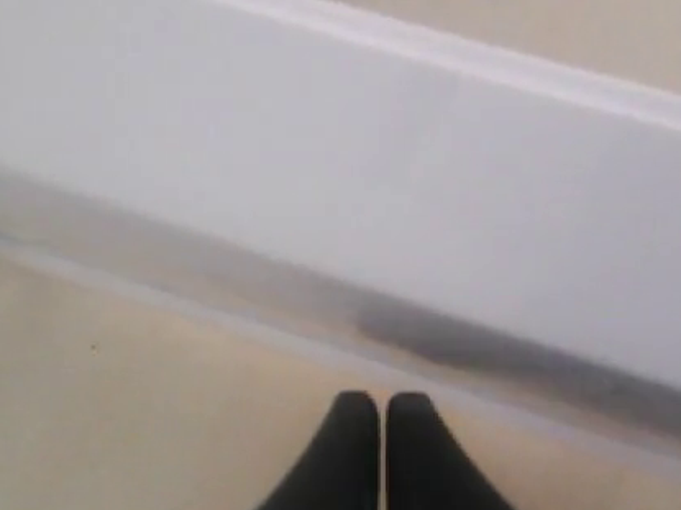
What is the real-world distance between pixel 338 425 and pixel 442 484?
2.0 cm

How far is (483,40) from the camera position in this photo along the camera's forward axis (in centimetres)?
37.4

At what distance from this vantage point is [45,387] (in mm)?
368

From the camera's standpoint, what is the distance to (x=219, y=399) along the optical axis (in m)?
0.353

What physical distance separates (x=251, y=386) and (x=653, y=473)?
169 mm

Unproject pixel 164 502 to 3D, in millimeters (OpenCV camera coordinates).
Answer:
(-74, 105, 346)

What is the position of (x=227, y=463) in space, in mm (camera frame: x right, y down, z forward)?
(-48, 89, 345)

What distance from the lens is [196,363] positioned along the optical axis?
1.176 feet

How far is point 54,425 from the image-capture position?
363mm

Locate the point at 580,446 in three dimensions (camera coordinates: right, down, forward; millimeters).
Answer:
(96, 77, 319)

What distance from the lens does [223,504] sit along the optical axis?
0.341 m

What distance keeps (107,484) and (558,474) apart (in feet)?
0.624

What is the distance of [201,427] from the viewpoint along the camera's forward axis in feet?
1.151

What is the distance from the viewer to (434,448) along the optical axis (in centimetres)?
9.4

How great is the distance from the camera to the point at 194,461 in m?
0.348
